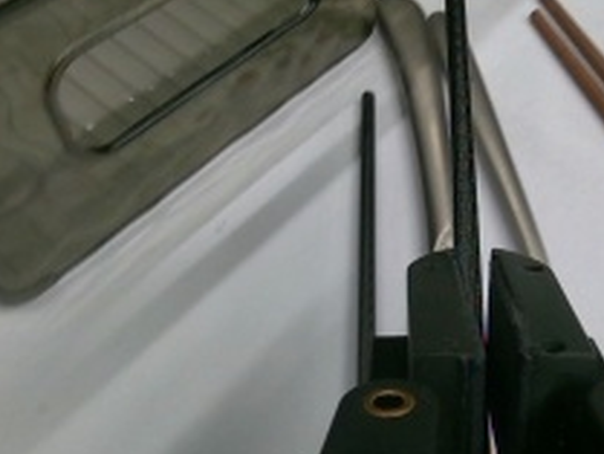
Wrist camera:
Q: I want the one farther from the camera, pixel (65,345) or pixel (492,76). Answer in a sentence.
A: Seen from the camera, of pixel (65,345) and pixel (492,76) the further one is pixel (492,76).
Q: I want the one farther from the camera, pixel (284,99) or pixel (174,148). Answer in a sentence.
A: Seen from the camera, of pixel (284,99) and pixel (174,148) the further one is pixel (284,99).
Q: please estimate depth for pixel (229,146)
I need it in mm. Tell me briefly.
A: Pixel (229,146) lies at roughly 206 millimetres from the camera.
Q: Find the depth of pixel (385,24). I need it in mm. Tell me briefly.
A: The image puts pixel (385,24) at a depth of 229 millimetres.
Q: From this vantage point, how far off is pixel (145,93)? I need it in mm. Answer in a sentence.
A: Seen from the camera, pixel (145,93) lies at a depth of 214 millimetres.
